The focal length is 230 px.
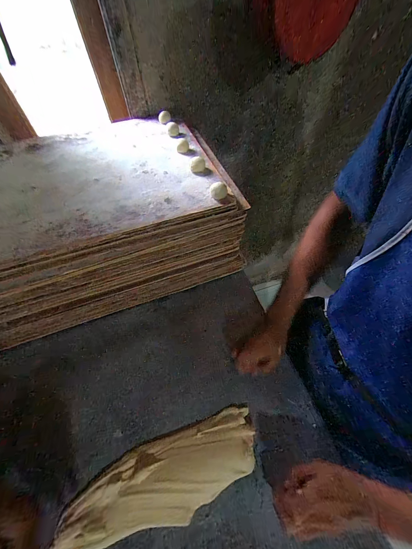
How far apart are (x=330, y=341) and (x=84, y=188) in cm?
57.2

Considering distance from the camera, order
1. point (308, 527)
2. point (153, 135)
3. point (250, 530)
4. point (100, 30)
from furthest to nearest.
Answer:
1. point (153, 135)
2. point (100, 30)
3. point (250, 530)
4. point (308, 527)

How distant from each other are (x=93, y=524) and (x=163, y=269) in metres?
0.413

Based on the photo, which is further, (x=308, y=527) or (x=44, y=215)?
(x=44, y=215)

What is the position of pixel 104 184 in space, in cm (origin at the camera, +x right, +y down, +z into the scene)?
(-21.2, -18.9, 47.9)

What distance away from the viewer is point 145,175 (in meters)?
0.484

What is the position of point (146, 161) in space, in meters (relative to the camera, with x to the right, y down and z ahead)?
(-0.136, -0.257, 0.517)

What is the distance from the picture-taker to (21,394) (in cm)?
42.9

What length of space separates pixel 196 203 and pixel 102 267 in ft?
0.699

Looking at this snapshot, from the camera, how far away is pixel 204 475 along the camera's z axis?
354mm

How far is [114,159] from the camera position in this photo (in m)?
0.522

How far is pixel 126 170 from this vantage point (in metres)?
0.504

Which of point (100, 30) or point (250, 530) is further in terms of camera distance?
point (100, 30)

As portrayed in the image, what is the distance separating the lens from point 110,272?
449mm

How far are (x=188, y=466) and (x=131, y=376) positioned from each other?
7.30 inches

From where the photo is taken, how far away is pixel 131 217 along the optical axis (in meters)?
0.408

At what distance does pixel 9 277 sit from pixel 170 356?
1.047 ft

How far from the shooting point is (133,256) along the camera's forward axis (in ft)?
1.430

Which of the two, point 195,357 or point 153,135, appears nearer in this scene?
point 195,357

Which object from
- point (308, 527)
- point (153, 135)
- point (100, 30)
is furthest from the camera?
point (153, 135)

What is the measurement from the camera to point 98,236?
38.5 cm

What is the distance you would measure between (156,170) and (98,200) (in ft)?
0.458

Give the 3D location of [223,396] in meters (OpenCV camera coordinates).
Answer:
(0.033, 0.228, 0.427)
